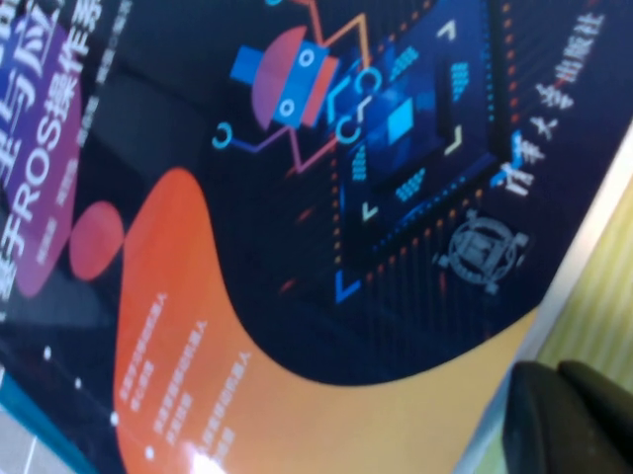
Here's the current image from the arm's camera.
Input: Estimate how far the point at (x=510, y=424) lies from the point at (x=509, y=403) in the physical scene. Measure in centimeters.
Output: 0.4 cm
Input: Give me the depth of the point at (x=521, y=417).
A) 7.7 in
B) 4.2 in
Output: B) 4.2 in
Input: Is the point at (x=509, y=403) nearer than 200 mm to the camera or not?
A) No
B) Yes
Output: B) Yes
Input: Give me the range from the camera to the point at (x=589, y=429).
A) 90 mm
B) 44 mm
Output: A) 90 mm
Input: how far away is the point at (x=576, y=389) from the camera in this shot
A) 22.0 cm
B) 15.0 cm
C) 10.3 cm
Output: C) 10.3 cm
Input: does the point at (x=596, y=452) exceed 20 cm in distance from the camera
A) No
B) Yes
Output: A) No
